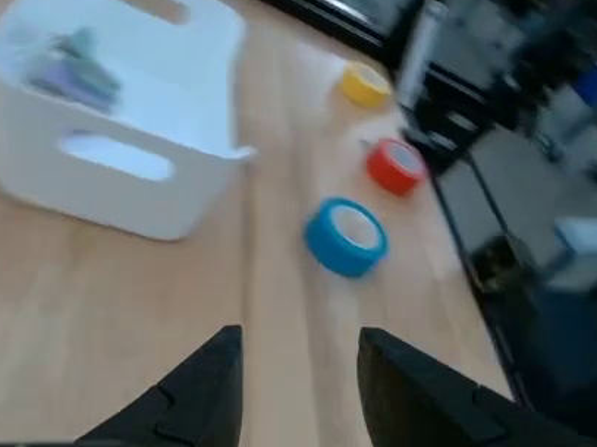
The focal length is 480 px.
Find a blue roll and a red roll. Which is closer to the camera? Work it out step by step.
Blue roll: pixel (345, 233), depth ≈ 36.2 cm
Red roll: pixel (393, 159), depth ≈ 47.2 cm
Depths: 36.2 < 47.2
Closer to the camera: blue roll
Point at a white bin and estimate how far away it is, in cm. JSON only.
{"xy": [129, 167], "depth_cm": 26.1}
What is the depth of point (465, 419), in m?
0.064
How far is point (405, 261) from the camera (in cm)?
41.7
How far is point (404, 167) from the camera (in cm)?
47.1
